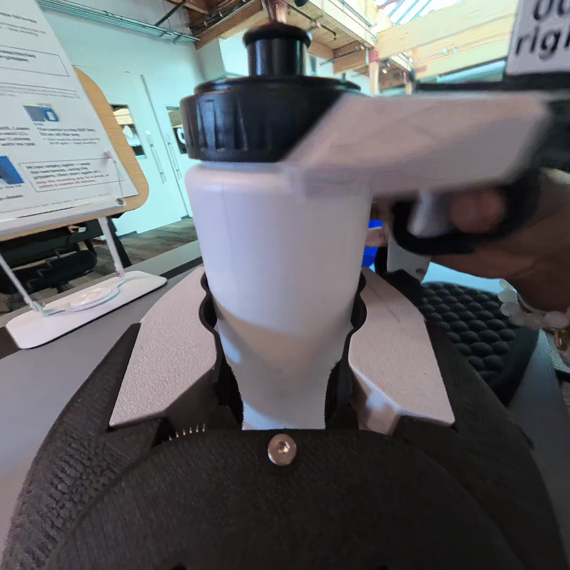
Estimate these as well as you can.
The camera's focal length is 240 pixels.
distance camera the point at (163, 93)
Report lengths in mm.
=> 4269mm
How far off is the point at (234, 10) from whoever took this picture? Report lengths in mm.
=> 3784mm
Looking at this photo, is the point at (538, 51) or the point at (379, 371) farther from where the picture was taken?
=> The point at (538, 51)
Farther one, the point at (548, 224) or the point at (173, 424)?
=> The point at (548, 224)
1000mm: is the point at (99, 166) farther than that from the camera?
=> No
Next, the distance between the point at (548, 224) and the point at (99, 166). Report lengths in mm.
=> 559mm
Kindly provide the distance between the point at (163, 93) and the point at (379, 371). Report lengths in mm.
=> 5855mm
